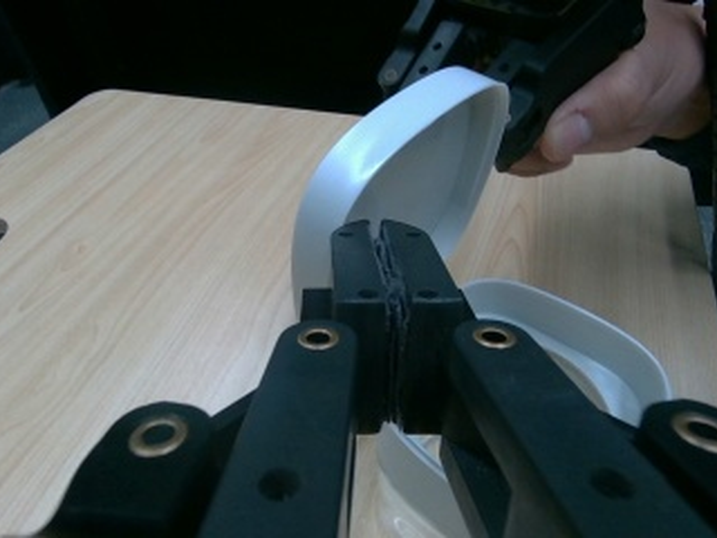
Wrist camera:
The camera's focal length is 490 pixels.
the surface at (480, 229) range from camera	35.3cm
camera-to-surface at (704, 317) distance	29.0cm
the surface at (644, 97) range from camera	18.5cm
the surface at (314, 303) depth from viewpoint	9.3cm
